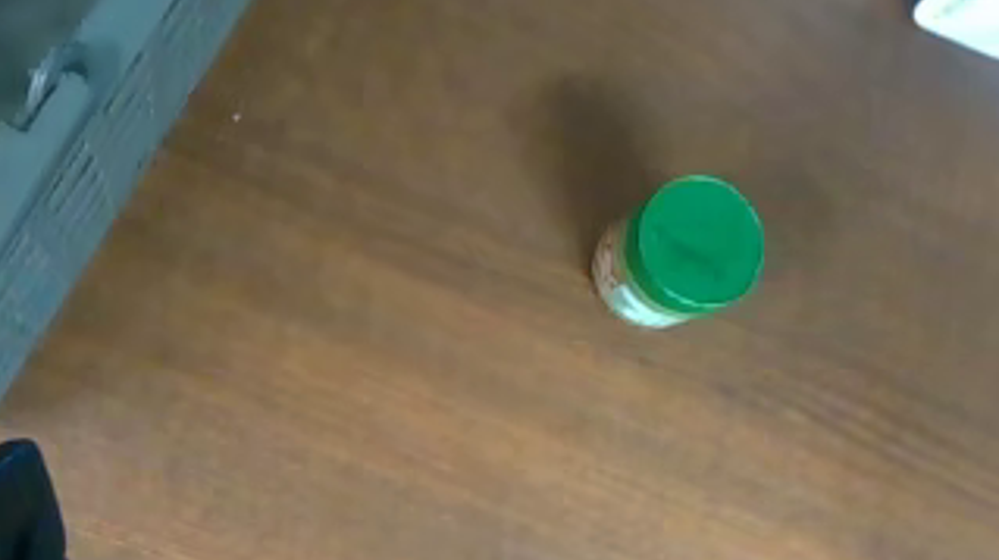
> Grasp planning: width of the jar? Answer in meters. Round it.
~0.06 m.
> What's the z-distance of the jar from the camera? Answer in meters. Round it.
~0.49 m.
